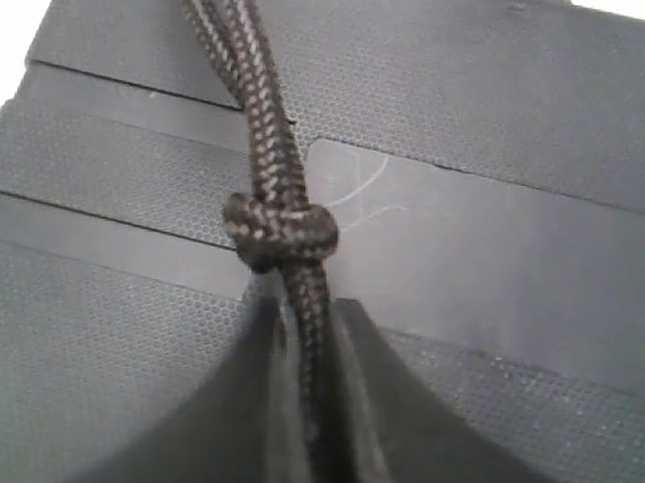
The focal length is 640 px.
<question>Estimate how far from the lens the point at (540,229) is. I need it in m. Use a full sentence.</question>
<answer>The point at (540,229) lies at roughly 0.159 m from the camera.</answer>
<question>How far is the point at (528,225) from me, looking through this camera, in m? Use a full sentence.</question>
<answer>The depth of the point at (528,225) is 0.159 m.</answer>
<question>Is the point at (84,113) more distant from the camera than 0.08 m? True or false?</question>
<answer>true</answer>
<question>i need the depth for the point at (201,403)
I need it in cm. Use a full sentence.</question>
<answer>The point at (201,403) is at a depth of 8.1 cm.</answer>
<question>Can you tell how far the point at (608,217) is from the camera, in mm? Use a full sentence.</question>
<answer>Relative to the camera, the point at (608,217) sits at a depth of 160 mm.</answer>
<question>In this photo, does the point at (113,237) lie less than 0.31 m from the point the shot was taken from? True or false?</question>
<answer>true</answer>
